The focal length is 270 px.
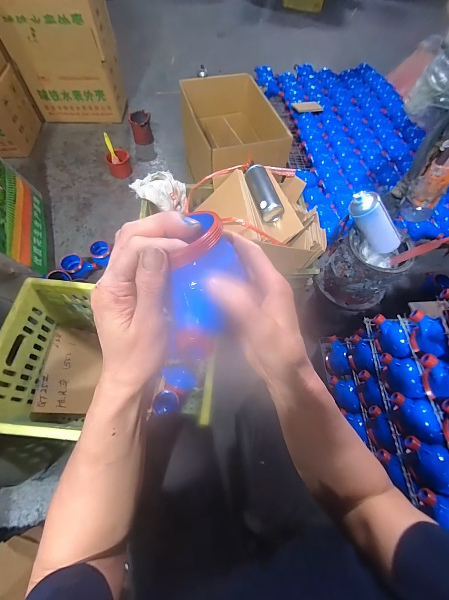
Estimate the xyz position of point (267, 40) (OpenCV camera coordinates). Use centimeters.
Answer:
(30.3, -184.0, 190.0)

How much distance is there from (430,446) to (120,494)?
54.6 centimetres

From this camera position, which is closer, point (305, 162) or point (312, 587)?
point (312, 587)

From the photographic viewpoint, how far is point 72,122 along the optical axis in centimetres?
139.8

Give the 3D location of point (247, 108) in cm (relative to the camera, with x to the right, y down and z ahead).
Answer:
(8.6, -73.1, 102.4)

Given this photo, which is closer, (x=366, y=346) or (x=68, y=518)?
(x=68, y=518)

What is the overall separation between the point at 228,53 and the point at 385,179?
152.3 centimetres

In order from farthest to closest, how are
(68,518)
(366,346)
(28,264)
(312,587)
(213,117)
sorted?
1. (213,117)
2. (28,264)
3. (366,346)
4. (68,518)
5. (312,587)

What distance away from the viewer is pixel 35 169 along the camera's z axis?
122.9 cm

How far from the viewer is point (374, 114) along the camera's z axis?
1.270m

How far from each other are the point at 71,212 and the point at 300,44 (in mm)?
2044

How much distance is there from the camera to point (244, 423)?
60.5 cm

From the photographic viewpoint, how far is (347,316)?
2.915ft

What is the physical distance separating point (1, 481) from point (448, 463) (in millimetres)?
862

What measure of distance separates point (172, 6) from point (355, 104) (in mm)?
1530

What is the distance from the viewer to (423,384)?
0.521 metres

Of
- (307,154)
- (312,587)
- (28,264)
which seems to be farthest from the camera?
(307,154)

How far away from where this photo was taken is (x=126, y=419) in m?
0.237

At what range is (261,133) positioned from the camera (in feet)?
3.551

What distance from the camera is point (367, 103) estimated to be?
1309 millimetres

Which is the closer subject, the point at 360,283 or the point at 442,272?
the point at 360,283

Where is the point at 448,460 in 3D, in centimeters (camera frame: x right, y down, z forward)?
(39.5, 28.3, 47.0)

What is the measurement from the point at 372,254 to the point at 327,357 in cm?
31.4
